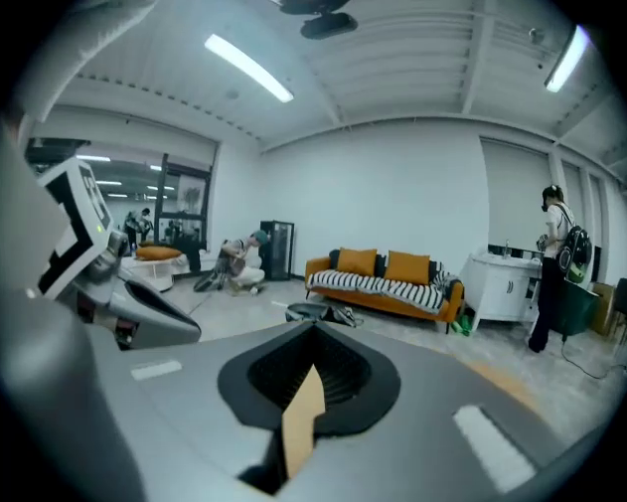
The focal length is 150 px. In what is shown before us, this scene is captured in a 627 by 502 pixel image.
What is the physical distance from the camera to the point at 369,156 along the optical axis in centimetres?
184.9

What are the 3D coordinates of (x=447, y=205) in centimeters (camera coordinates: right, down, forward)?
(162.0, -54.8, 140.2)

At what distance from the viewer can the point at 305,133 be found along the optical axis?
2253 mm

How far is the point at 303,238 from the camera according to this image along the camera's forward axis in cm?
255.9

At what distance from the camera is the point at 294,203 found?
2.59 m

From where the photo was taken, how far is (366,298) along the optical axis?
144.0cm

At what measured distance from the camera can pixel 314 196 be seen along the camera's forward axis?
7.779ft

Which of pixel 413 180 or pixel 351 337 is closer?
pixel 351 337

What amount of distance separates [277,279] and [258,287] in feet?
1.85

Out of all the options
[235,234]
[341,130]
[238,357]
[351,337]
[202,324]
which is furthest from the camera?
[235,234]

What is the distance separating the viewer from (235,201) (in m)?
2.66

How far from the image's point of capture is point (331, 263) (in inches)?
85.18

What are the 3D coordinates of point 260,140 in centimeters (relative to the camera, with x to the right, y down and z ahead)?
(-114.3, -237.1, 269.9)

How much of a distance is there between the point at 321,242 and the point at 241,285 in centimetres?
135.9

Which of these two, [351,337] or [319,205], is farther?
[319,205]

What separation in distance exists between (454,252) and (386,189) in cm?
118.5

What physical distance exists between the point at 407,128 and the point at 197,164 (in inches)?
136.08

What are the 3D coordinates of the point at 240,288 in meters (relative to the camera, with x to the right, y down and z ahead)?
(-1.020, 0.534, 1.968)

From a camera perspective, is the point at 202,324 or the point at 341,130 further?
the point at 341,130

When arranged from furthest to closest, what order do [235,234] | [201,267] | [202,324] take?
[235,234]
[201,267]
[202,324]

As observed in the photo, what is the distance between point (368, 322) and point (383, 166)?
195.0 centimetres

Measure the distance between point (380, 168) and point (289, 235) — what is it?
5.819 ft

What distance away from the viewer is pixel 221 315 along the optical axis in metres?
1.31
